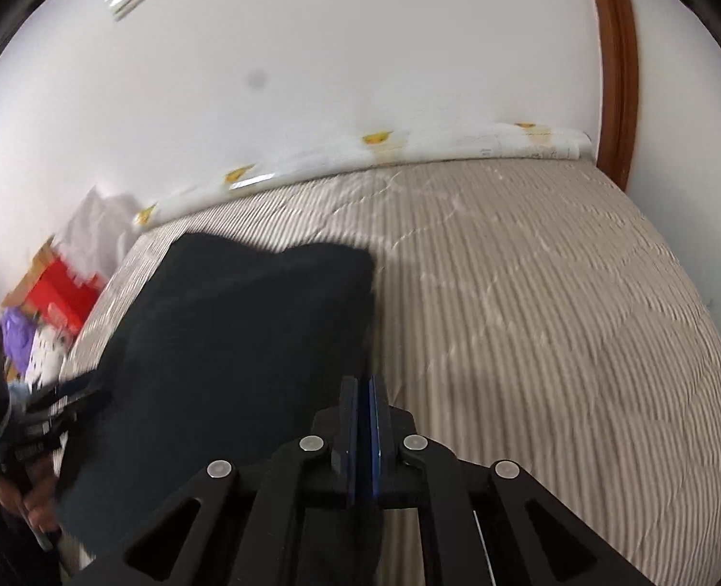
| shallower of point (146, 207) and point (412, 155) | point (412, 155) |
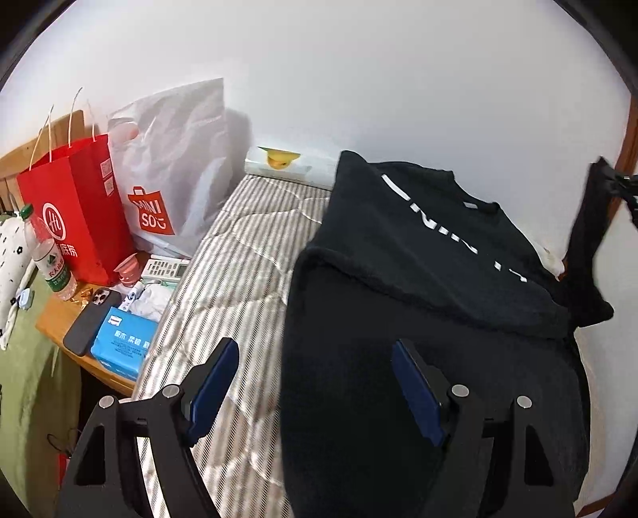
| shallower of point (408, 366) and point (209, 275) | point (408, 366) |
